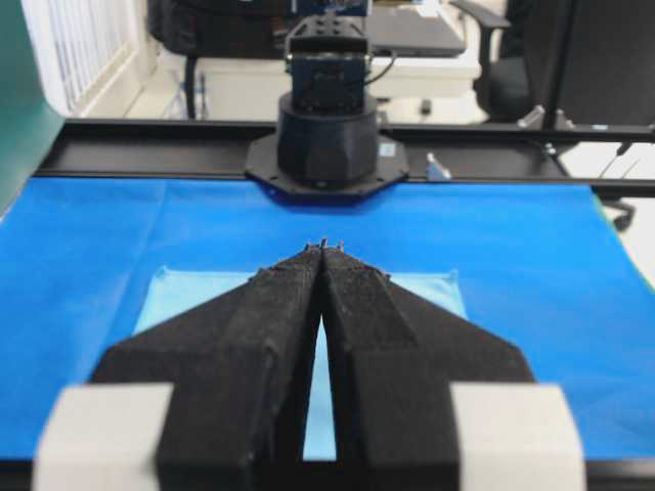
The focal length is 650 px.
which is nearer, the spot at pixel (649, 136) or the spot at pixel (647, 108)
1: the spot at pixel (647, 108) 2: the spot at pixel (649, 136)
2
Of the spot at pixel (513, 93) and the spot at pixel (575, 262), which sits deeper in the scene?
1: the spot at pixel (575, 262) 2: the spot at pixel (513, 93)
2
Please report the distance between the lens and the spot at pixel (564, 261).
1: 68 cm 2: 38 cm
1
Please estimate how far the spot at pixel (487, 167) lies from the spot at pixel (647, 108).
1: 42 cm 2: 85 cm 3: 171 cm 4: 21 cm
2
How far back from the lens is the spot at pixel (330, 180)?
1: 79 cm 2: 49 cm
1
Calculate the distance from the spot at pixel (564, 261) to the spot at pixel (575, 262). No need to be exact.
1 cm
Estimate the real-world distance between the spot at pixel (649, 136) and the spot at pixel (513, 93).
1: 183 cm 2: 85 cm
2
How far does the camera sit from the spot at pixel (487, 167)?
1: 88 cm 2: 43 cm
1
